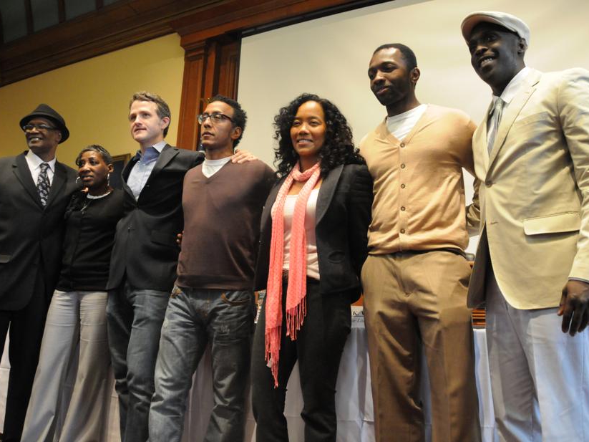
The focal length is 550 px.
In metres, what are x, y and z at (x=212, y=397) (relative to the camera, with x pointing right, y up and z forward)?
(-0.35, -0.76, 2.35)

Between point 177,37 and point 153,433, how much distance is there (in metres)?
4.66

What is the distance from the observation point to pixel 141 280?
2.35 metres

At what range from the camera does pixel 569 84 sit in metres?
1.53

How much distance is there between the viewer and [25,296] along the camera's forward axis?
102 inches

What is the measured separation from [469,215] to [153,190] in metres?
1.38

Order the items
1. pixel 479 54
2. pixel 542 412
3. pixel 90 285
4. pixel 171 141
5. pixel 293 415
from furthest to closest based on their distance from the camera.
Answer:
pixel 171 141
pixel 90 285
pixel 293 415
pixel 479 54
pixel 542 412

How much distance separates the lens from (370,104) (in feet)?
14.7

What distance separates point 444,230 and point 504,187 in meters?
0.26

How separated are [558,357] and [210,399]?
4.84ft

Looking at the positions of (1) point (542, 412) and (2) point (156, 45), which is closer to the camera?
(1) point (542, 412)

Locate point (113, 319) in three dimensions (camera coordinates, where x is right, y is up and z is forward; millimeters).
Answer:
(-813, -440, 2445)

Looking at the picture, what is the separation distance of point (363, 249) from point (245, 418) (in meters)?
0.86

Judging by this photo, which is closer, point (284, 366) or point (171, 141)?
point (284, 366)

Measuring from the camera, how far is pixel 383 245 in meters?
1.83

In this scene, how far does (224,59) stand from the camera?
543 cm

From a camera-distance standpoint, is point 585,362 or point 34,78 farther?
point 34,78

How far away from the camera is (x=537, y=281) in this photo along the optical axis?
4.76 ft

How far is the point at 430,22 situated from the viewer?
4373 millimetres

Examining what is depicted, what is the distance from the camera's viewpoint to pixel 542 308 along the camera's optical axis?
1.43 m

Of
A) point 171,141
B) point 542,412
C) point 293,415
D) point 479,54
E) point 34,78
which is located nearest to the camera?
point 542,412

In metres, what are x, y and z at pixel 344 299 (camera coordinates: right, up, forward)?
(0.17, -0.27, 1.90)

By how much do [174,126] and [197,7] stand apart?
4.04 ft
